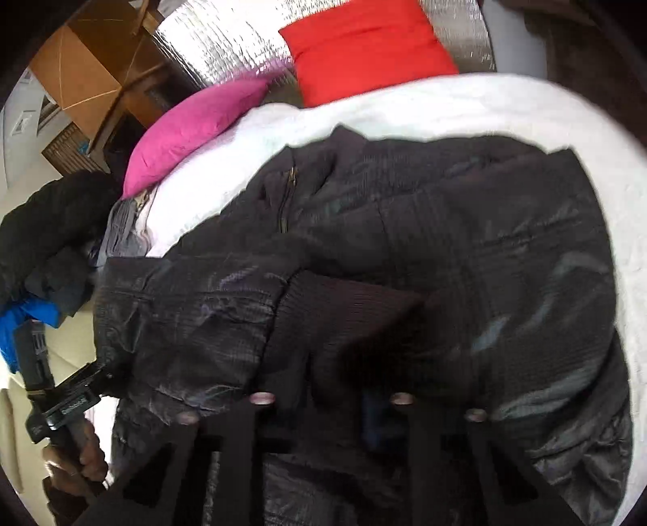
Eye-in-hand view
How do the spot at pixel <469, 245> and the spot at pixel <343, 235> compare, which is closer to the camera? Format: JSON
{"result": "spot at pixel <469, 245>"}
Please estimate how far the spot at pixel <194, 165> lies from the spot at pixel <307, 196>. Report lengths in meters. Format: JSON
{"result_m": 0.360}
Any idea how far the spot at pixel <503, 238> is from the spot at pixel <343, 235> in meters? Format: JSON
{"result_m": 0.099}
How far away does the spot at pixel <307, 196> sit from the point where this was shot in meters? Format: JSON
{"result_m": 0.205}
